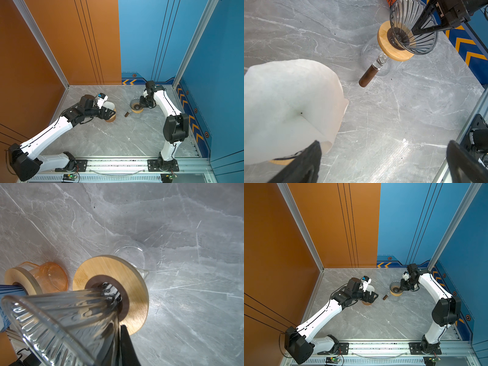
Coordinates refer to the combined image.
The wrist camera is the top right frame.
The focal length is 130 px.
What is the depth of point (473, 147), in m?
0.420
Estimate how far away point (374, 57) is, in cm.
40.6
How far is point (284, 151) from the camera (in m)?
0.117
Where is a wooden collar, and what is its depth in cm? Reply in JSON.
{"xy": [393, 49], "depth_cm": 28.1}
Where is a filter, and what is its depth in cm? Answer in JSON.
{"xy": [280, 109], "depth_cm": 17.7}
